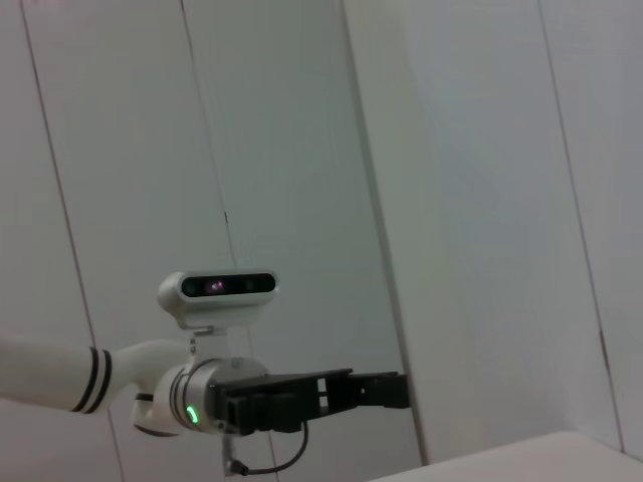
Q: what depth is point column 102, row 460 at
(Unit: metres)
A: Approximately 1.488m.
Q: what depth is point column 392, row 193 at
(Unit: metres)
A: The camera is 1.323m from point column 392, row 193.
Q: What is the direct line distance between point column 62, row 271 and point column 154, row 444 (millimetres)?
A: It comes to 471mm.
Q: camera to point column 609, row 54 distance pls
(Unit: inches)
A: It's about 23.6in away.
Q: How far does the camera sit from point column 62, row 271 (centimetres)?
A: I'd say 142.0cm.
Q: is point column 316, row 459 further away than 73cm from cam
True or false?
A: True
